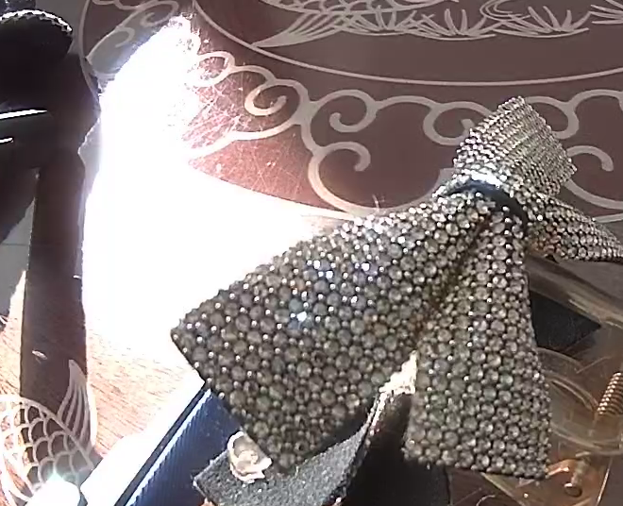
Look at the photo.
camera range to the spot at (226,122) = 17.5 cm
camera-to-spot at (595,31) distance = 16.2 cm
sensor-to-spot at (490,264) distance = 8.5 cm
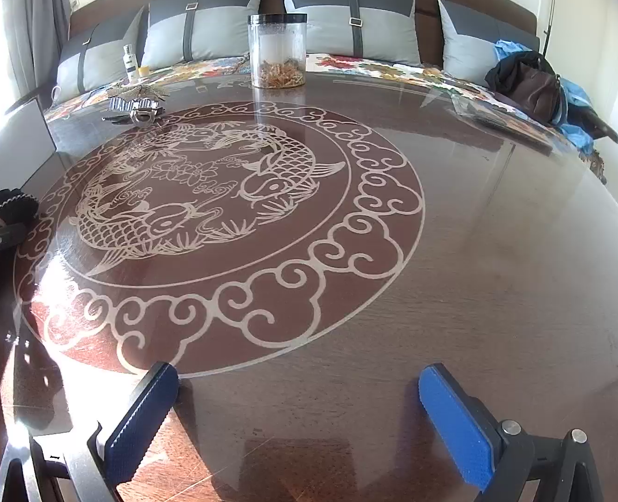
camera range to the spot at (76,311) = 12.2 cm
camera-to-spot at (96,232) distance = 16.5 cm
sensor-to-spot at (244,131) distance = 25.8 cm
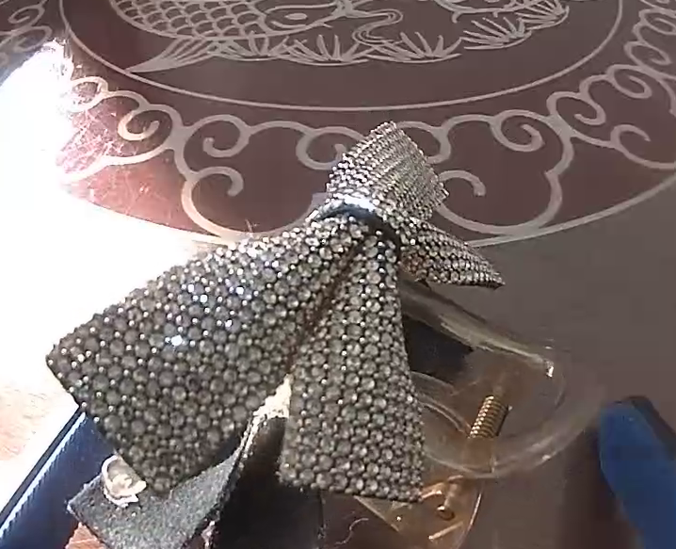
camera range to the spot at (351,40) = 18.5 cm
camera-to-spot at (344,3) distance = 19.9 cm
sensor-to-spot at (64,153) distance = 16.1 cm
